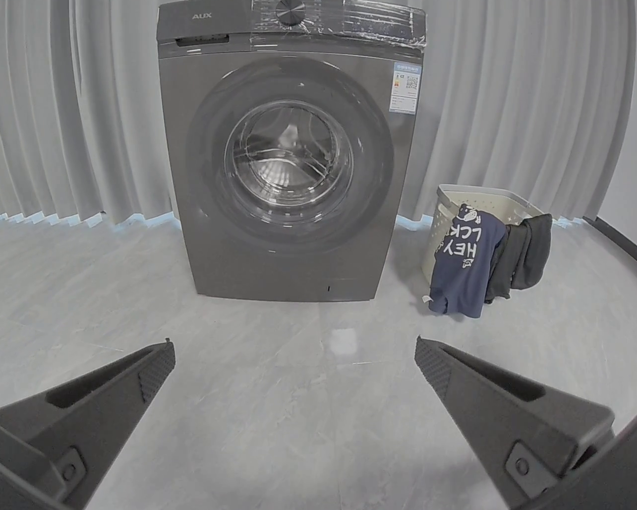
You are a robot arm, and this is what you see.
### Say the depth of the point at (110, 313).
Approximately 70.3 centimetres

### Where along the depth axis is the point at (470, 47), counting from the camera?
Approximately 86.2 centimetres

### Who's closer to the camera, the point at (335, 171) or the point at (461, 232)?
The point at (335, 171)

